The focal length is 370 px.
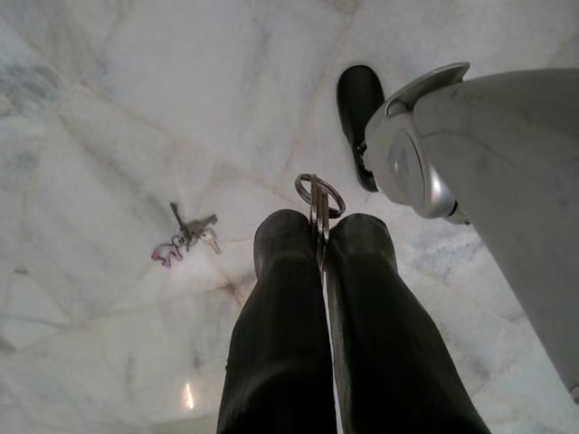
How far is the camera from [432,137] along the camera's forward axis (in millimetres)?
201

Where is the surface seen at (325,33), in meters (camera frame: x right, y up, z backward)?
(0.056, 0.274, -0.563)

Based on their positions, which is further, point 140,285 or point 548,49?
point 140,285

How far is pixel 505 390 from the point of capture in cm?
73.5

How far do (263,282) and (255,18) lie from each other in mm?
588

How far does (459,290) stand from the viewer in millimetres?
672

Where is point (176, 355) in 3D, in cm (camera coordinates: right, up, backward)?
(-25.0, -32.1, -82.5)

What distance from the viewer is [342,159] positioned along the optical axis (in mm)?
619

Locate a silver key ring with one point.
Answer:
[318, 194]

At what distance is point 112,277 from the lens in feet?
2.527

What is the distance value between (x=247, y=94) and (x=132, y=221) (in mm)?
331

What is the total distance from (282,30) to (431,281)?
1.644 ft

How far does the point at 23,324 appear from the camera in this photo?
86.7cm

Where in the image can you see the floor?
(185, 239)

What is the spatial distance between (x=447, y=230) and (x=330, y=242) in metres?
0.607

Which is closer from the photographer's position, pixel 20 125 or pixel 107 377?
pixel 20 125

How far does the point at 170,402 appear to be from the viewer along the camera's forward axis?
881 millimetres

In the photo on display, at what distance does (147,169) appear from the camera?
67.3 cm
